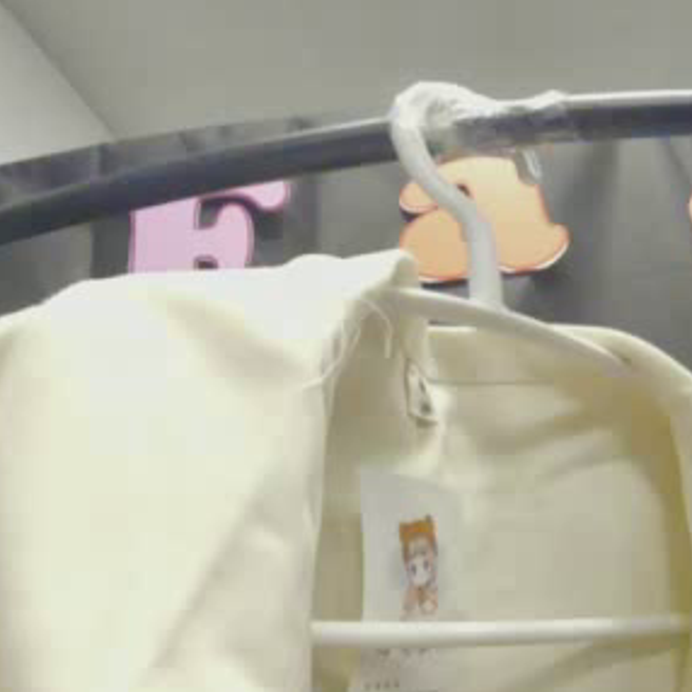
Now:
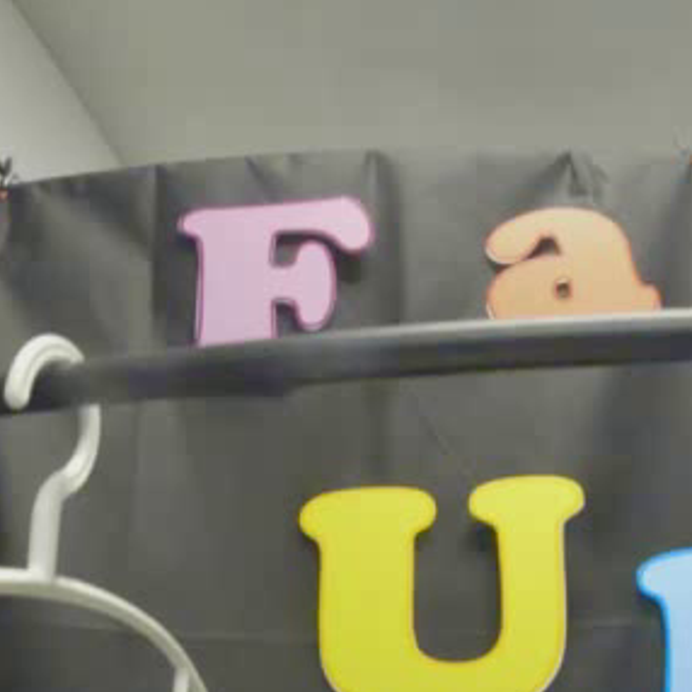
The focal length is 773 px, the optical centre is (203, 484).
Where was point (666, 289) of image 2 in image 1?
[576, 227]
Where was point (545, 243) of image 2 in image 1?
[457, 190]
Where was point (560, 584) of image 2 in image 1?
hidden
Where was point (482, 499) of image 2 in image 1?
hidden
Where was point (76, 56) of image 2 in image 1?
[62, 46]
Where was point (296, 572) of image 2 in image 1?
hidden
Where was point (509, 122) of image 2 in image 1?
[486, 88]
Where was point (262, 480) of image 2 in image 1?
hidden
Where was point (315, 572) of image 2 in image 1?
hidden
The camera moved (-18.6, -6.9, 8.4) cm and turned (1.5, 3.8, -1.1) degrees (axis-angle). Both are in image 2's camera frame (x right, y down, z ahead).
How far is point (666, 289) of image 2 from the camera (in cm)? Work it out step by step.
Match in image 1: (576, 227)
Lens distortion: too large to triangulate
Depth: about 96.9 cm
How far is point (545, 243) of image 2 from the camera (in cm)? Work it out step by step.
Match in image 1: (457, 190)
Lens distortion: too large to triangulate
Depth: about 104.6 cm
